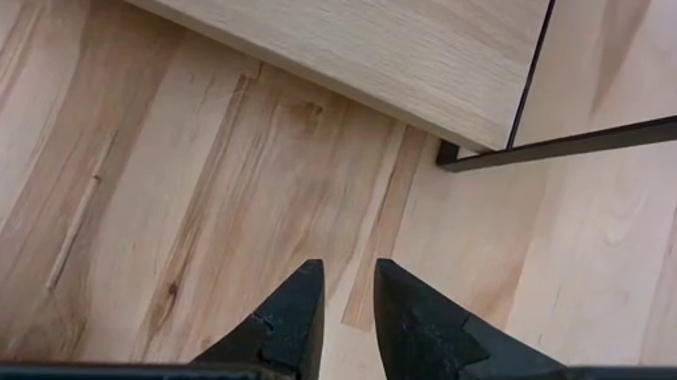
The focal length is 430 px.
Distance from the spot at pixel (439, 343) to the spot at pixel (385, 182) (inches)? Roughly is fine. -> 6
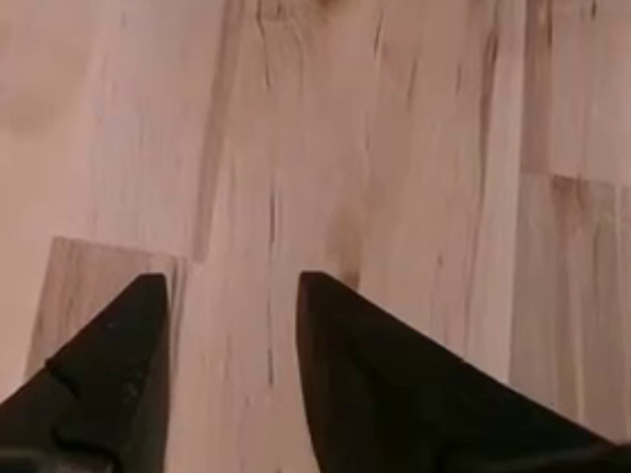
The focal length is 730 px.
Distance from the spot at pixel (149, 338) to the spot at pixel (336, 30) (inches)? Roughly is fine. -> 7
